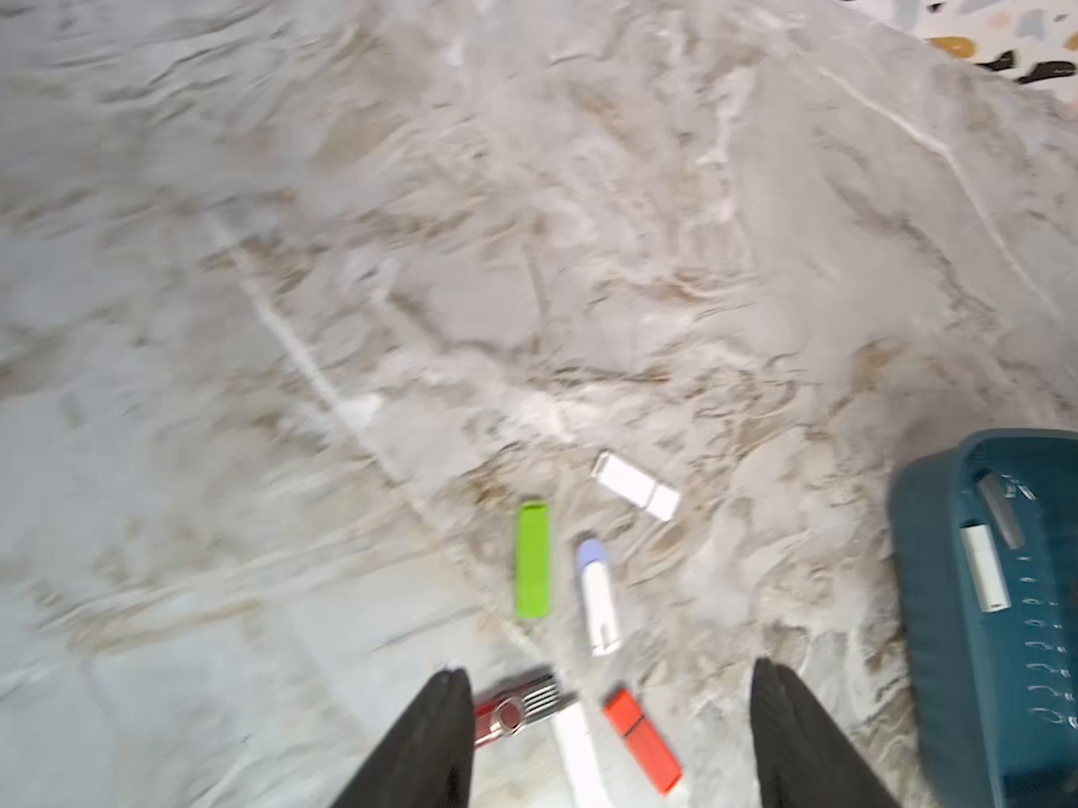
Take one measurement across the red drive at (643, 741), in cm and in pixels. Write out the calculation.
Actual span ≈ 5.7 cm
Edge pixels: (613, 696), (674, 785)
Span in the image = √((674 − 613)² + (785 − 696)²) = 108 px
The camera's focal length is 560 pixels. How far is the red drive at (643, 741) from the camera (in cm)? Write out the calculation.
Distance from the camera = focal length × actual span ÷ span in the image = 560 × 5.7 ÷ 108 = 29.6 cm
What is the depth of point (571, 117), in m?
0.398
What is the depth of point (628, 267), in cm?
38.4
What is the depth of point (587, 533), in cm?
33.5
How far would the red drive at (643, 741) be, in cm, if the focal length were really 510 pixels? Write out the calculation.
Distance from the camera = focal length × actual span ÷ span in the image = 510 × 5.7 ÷ 108 = 26.9 cm
